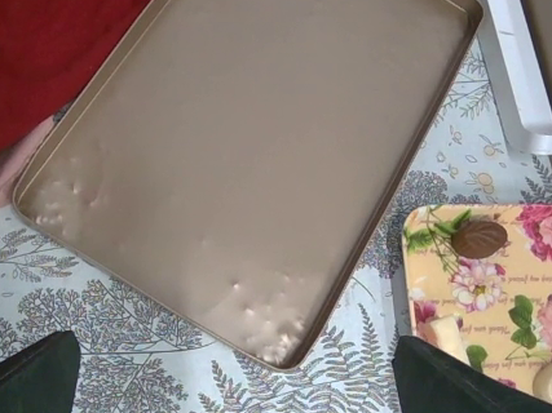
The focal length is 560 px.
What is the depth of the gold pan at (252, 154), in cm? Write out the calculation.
True span ~ 21.0 cm
Edges: (126, 35), (393, 195)
Span in the image = sqrt((393 - 126)**2 + (195 - 35)**2) = 311 px
Distance = focal length * true span / span in the image = 560 * 21.0 / 311 = 37.8 cm
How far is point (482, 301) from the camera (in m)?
0.38
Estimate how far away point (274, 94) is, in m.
0.38
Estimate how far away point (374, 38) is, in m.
0.41
